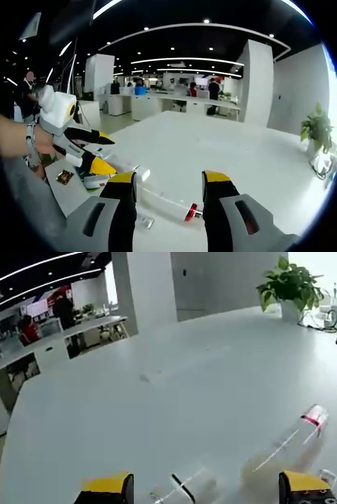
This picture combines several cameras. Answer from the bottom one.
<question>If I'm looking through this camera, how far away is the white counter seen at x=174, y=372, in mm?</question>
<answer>Close to 532 millimetres.</answer>
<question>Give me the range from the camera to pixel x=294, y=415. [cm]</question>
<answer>That's 28.3 centimetres.</answer>
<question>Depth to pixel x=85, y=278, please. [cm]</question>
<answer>496.9 centimetres or so.</answer>
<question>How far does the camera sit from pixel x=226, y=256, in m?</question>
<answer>Somewhere near 2.405 metres.</answer>
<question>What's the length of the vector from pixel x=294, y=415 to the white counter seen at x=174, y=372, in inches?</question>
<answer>About 12.8 inches apart.</answer>
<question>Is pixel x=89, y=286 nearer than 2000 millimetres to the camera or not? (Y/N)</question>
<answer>N</answer>
